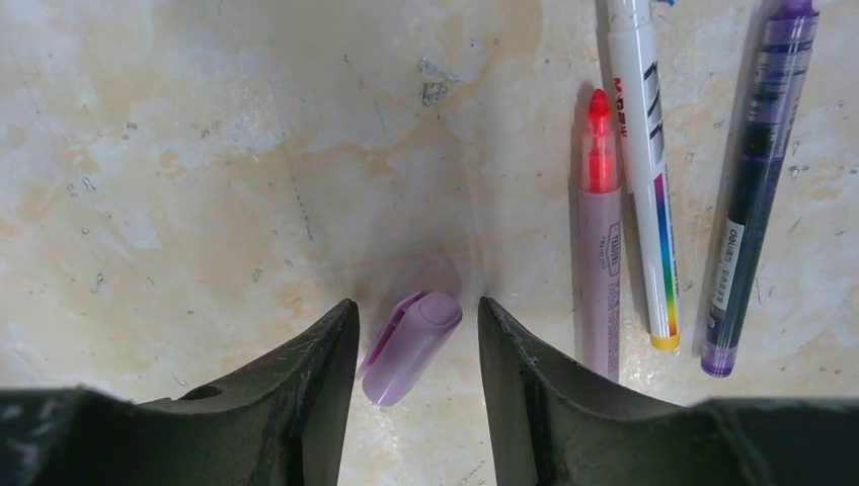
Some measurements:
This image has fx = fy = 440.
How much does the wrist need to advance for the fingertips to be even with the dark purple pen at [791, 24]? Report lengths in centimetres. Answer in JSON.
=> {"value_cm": 2.1}
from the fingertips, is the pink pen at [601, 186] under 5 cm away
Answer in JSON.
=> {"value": false}
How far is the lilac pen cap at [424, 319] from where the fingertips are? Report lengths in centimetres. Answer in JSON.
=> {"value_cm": 1.7}
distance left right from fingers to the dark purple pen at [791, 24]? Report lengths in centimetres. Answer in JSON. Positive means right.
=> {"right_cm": 8.6}
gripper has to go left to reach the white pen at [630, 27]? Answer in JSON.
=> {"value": false}
